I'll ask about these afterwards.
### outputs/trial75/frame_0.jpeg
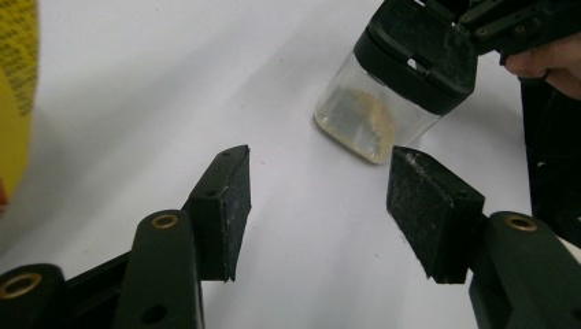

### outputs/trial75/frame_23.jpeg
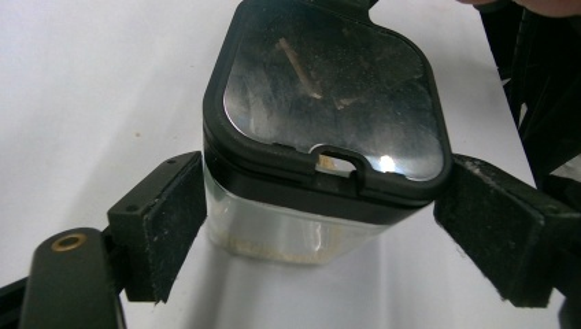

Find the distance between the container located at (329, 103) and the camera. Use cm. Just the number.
8.7
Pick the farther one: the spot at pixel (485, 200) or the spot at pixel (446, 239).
spot at pixel (446, 239)
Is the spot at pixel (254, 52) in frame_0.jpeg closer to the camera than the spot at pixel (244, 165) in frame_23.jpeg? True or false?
False.
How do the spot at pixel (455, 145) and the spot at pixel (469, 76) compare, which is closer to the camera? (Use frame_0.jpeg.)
spot at pixel (469, 76)
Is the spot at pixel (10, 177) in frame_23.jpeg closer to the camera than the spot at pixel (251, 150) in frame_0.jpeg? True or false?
True.
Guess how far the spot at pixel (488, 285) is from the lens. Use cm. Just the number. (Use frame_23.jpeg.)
17.0
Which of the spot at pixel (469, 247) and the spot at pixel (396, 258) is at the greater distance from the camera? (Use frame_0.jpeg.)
spot at pixel (396, 258)
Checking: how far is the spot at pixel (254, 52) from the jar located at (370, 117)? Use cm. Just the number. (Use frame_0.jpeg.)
11.7
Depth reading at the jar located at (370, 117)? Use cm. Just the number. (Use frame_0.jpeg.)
20.4
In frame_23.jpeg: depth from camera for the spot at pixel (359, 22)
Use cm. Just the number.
9.7
